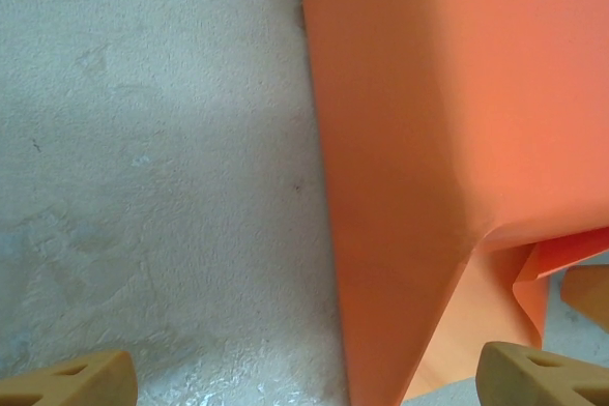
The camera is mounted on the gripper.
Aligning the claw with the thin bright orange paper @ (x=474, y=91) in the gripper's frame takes 4.1 cm to the right and 5.6 cm up.
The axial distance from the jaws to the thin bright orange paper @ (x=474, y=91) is 3.0 cm.
